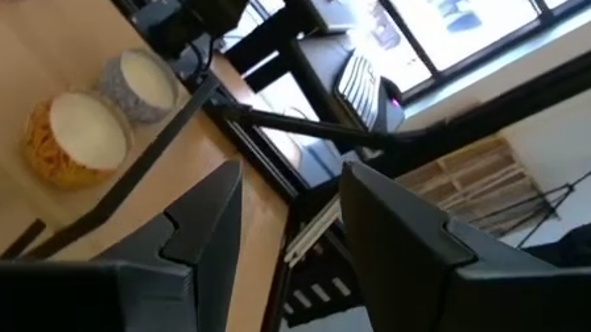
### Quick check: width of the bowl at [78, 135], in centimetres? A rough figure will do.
Around 6 cm

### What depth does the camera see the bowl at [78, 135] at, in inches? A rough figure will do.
Around 10 in

